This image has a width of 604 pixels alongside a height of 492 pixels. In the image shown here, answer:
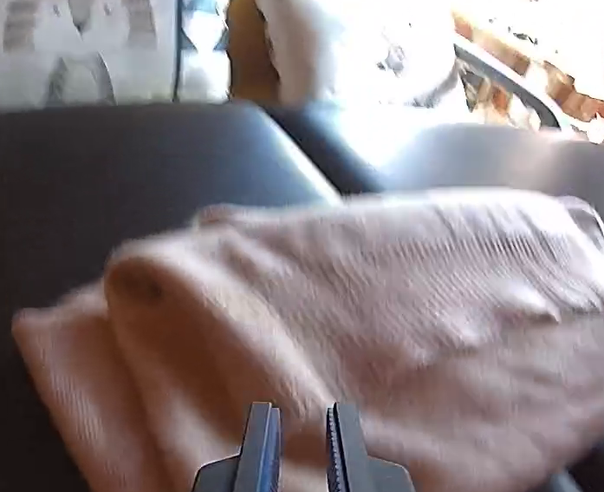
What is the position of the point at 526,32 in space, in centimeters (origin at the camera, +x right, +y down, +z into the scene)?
(70.4, -68.0, 149.4)

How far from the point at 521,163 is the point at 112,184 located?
0.473 m

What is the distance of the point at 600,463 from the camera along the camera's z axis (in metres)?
0.267

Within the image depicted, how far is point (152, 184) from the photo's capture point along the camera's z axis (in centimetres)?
37.1

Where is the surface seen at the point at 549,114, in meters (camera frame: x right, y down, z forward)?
(0.522, -0.282, 1.026)

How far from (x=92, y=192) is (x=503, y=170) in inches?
17.06

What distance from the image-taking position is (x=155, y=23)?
2.621 ft

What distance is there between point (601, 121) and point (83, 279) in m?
1.807

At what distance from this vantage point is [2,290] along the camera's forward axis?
26.0 cm

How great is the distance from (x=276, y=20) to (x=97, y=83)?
14.27 inches

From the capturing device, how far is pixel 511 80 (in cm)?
110.3

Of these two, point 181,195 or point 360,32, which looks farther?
point 360,32

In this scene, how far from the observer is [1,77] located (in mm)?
692

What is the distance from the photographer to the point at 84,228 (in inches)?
12.47

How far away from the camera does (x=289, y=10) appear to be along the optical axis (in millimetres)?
941

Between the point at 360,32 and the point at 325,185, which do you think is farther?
the point at 360,32

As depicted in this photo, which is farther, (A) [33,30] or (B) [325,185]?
(A) [33,30]
